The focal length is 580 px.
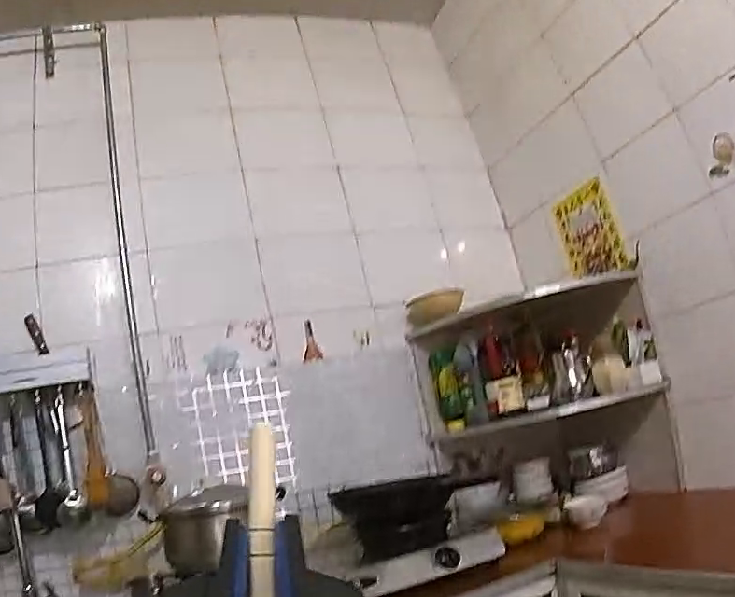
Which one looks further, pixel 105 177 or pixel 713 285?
pixel 105 177

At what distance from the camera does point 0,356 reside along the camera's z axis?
132.5cm

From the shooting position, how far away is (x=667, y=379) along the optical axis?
147.3cm

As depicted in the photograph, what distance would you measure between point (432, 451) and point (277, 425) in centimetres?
49.7

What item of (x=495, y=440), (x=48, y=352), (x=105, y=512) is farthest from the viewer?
(x=495, y=440)

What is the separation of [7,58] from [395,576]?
6.645ft

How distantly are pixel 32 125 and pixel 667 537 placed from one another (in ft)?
6.837

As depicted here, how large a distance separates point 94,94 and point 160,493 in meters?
1.310

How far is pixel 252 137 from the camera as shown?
6.068ft

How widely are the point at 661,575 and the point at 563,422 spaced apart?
1013 mm

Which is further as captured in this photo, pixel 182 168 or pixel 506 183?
pixel 506 183

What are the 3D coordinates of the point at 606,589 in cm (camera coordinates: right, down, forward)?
(49.9, 53.9, 96.1)

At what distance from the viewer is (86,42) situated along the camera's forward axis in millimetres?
1753

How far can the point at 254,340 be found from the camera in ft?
5.308

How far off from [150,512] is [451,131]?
68.07 inches

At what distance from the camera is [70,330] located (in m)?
1.423

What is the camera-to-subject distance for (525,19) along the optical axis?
6.021 feet

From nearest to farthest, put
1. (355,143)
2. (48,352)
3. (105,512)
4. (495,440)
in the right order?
(105,512)
(48,352)
(495,440)
(355,143)

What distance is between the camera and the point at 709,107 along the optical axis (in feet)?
4.136

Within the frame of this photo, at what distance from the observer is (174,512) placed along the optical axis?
1.061 metres

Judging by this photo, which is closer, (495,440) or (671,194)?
(671,194)

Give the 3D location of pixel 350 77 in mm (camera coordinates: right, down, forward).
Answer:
(-36, -849, 2101)

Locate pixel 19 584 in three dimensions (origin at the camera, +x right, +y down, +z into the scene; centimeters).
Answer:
(-87.6, 72.3, 113.8)
